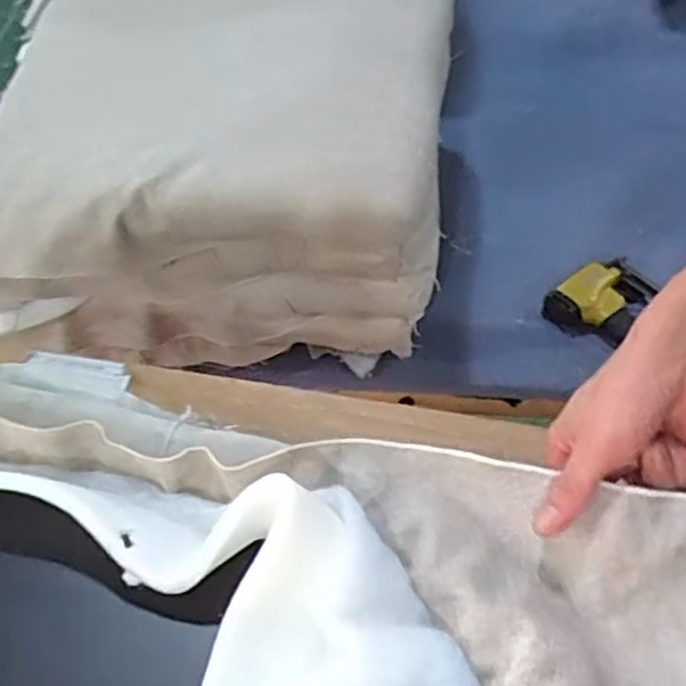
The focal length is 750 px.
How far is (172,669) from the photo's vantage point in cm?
41.0

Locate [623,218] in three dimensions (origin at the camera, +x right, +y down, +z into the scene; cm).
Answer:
(44.2, -19.7, 117.9)

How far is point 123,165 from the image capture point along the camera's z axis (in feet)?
2.361

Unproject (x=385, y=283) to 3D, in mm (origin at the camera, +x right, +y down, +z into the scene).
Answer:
(46, -64, 800)

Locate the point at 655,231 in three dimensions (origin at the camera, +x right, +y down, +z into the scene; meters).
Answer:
(0.485, -0.173, 1.163)

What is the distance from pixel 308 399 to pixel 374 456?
148mm

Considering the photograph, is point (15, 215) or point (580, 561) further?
point (15, 215)

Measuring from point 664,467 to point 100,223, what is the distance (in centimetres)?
52.9

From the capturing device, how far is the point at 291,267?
77.8cm

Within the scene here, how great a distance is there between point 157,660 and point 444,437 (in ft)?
0.849

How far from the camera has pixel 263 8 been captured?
824 mm

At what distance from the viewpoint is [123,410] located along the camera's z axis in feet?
1.622

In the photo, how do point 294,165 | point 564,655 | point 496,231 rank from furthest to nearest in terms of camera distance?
point 496,231, point 294,165, point 564,655

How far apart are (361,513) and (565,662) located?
126 mm

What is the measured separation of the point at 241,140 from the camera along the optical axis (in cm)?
69.2

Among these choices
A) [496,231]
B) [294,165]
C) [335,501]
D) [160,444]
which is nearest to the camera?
[335,501]

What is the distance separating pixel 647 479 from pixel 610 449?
4.4 cm

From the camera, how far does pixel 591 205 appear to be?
1.187m

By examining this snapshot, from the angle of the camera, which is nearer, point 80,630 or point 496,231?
point 80,630

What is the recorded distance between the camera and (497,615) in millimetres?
389

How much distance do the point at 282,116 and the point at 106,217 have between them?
0.633 ft

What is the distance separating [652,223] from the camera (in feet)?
3.846

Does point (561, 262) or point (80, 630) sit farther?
point (561, 262)
